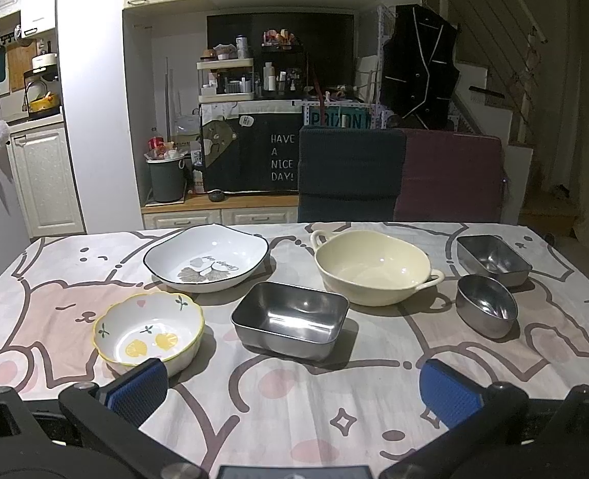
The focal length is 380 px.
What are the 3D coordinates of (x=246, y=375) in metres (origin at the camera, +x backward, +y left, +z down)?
(-0.431, 0.057, 0.159)

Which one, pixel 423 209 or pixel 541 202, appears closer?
pixel 423 209

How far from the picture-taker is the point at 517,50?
1.926 metres

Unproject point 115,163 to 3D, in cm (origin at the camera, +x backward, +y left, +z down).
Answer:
(-209.0, 106.4, -47.0)

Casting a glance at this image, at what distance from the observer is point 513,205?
2.396 metres

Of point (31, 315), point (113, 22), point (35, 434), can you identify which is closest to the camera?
point (35, 434)

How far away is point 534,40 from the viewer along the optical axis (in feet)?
6.200

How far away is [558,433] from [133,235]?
2.687ft

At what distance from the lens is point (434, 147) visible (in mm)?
1969

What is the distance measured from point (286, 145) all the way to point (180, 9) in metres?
1.109

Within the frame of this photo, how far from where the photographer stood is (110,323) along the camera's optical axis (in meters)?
0.468

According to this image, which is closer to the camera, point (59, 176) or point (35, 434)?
point (35, 434)

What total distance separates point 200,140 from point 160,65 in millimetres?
634

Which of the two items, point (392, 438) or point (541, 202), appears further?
point (541, 202)

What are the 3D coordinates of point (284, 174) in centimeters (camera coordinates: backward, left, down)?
(-229.7, 6.3, -39.3)

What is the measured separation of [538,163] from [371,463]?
3.117 m

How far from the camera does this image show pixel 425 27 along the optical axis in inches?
71.82

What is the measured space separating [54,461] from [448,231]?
2.745 feet

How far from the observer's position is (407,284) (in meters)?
0.582

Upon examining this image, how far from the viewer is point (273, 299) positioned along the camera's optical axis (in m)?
0.531

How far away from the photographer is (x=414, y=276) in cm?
57.6

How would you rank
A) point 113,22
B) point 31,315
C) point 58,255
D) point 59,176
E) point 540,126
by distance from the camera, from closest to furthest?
point 31,315
point 58,255
point 113,22
point 59,176
point 540,126

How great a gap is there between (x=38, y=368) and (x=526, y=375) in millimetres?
652
